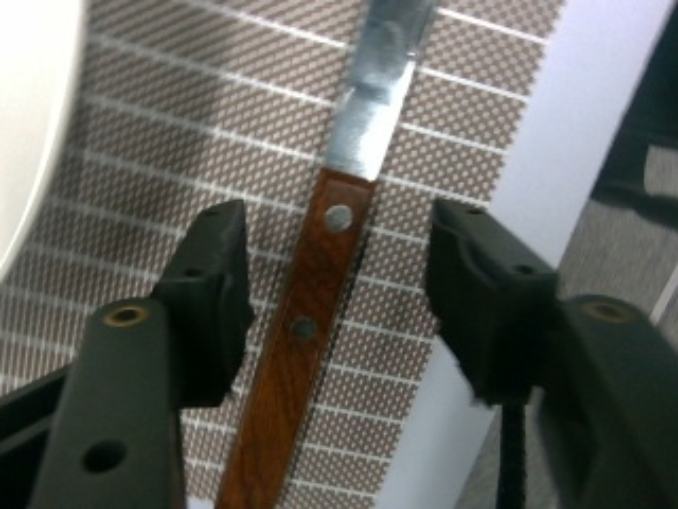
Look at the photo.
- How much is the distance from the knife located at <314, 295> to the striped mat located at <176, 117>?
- about 5.3 centimeters
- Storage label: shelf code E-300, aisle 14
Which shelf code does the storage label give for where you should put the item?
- The label gives shelf code E-300.
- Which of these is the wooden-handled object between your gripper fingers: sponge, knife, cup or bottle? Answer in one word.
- Knife
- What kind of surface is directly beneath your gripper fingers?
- A woven mat with white stripes
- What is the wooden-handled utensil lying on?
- It is lying on a brown and white striped mat.
